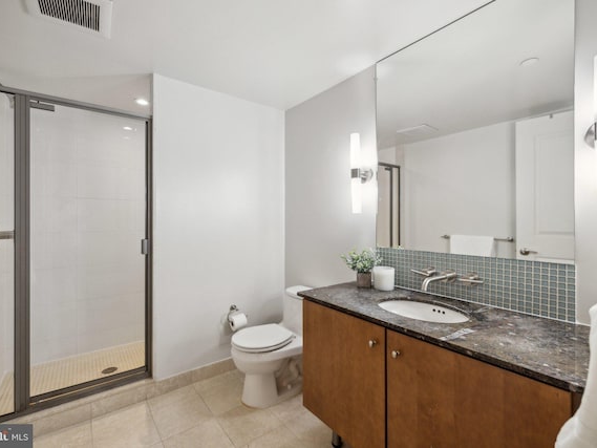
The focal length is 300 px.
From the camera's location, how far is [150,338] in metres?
2.15

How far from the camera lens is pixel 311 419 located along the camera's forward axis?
6.04 ft

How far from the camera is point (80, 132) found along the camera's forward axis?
2.15 m

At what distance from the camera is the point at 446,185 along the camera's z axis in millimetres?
1636

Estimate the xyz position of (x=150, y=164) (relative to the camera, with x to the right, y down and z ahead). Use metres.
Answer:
(-1.07, -0.43, 2.12)

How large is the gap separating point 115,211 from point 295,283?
1566mm

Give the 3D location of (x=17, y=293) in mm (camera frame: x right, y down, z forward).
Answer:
(-1687, 415, 1754)

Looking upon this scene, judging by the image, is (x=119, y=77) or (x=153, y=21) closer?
(x=153, y=21)

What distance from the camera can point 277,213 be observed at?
2.75m

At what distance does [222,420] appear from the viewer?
183 cm

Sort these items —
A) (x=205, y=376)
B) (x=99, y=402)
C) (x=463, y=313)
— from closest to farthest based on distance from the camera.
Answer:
(x=463, y=313)
(x=99, y=402)
(x=205, y=376)

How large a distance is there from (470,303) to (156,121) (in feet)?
7.44

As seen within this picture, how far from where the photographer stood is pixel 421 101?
1.75 m

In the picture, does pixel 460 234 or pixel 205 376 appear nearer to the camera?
pixel 460 234

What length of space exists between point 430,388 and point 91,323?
2527mm

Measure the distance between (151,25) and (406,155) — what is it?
161cm

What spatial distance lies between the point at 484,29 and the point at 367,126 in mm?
774

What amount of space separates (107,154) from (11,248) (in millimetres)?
876

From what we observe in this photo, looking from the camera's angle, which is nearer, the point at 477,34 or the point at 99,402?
the point at 477,34

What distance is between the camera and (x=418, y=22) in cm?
155

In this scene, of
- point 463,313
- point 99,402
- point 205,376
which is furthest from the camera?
point 205,376

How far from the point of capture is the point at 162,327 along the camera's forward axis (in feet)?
6.94

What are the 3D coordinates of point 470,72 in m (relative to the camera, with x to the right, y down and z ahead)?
(0.90, -0.79, 1.56)
